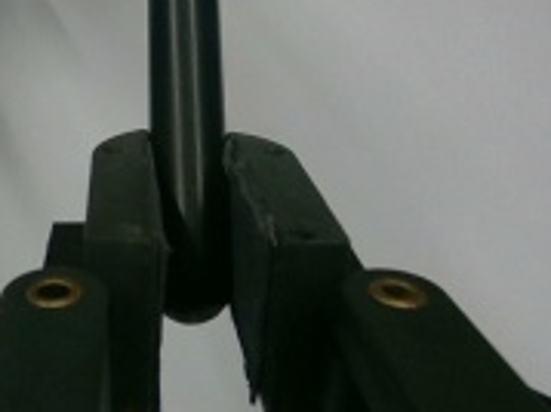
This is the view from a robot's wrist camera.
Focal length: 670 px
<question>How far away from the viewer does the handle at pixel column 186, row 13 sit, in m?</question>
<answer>0.104</answer>
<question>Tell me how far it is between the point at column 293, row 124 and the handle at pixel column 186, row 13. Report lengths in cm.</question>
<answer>12.6</answer>
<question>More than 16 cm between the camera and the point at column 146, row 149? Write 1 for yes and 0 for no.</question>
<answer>0</answer>
